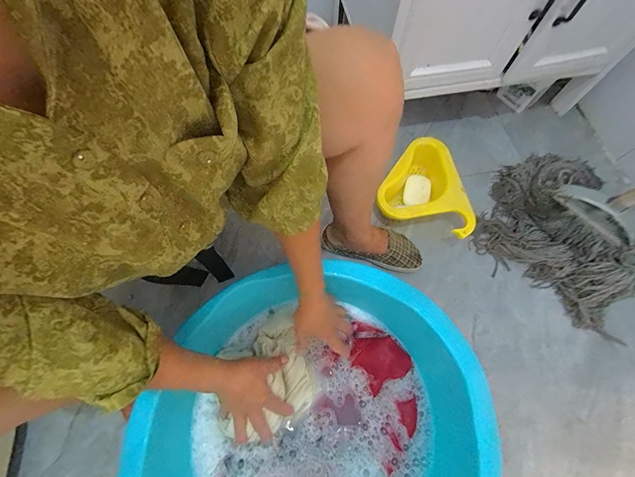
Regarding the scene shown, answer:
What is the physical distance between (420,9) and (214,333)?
2.210ft

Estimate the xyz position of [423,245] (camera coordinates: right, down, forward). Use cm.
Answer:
(25.3, 1.6, 71.7)

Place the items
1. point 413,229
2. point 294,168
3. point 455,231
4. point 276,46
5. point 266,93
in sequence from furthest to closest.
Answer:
point 413,229, point 455,231, point 294,168, point 266,93, point 276,46

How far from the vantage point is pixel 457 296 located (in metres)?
0.669

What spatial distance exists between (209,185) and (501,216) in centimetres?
72.1

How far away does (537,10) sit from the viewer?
0.564 meters

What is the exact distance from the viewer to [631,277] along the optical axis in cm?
63.1

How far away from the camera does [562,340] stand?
2.067 feet

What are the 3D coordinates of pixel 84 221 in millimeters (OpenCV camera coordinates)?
(-150, -11, 194)

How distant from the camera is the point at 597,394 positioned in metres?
0.597

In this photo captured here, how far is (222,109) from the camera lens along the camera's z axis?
7.93 inches

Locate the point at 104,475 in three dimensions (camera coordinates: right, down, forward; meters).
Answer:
(-0.383, 0.427, 0.540)

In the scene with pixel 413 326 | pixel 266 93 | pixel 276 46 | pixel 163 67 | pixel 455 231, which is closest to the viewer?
pixel 163 67

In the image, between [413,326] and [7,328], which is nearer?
[7,328]

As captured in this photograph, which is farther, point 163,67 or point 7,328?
point 7,328

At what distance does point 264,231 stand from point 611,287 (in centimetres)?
75.8

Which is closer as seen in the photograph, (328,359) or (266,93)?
(266,93)

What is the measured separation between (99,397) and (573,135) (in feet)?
3.946

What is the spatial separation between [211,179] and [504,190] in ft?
2.411

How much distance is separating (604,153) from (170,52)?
1.098 metres

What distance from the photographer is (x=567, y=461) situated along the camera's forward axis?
1.807 ft

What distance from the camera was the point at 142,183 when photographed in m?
0.220

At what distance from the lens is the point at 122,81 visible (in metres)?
0.164
